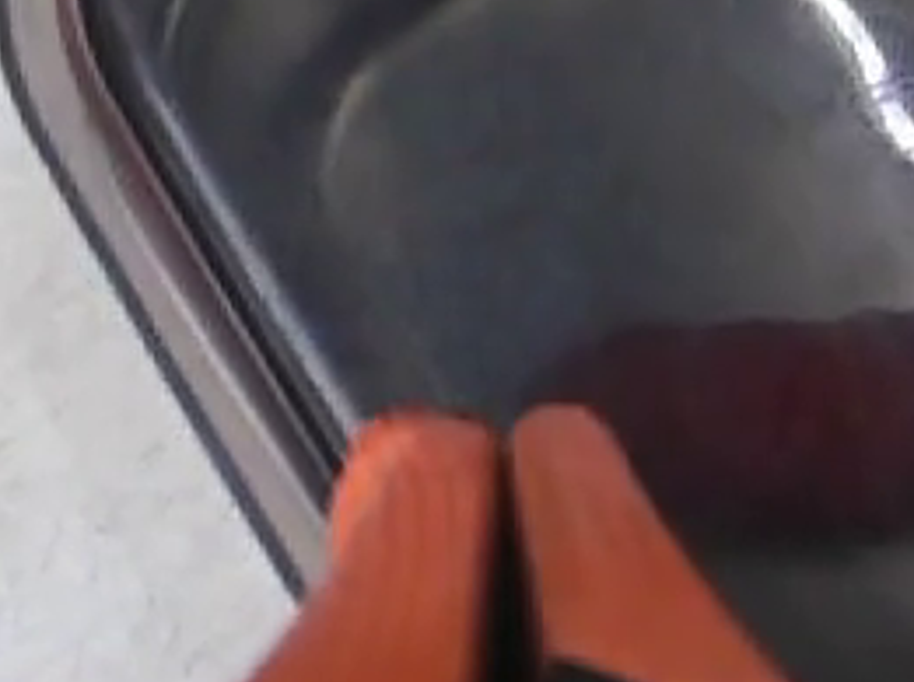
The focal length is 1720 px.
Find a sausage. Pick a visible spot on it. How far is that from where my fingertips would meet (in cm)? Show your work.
Where the fingertips would meet: pixel (507, 547), depth ≈ 12.0 cm
Sausage: pixel (908, 389), depth ≈ 23.4 cm
Ahead = object depth - fingertip depth = 23.4 - 12.0 = 11.4 cm
Right of the fingertips ≈ 5.6 cm
Down from the fingertips ≈ 0.9 cm
Total distance = √(ahead² + right² + down²) = √(11.4² + 5.6² + 0.9²) = 12.7 cm
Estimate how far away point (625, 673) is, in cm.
8.3
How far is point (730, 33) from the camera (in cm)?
25.2
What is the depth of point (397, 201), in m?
0.249
